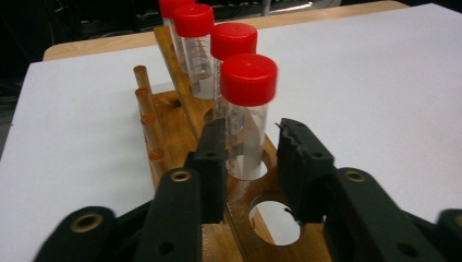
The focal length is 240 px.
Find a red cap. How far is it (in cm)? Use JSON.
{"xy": [248, 69], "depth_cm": 7.9}
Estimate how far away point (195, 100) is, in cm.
14.3
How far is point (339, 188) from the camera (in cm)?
6.5
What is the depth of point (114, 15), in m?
1.521
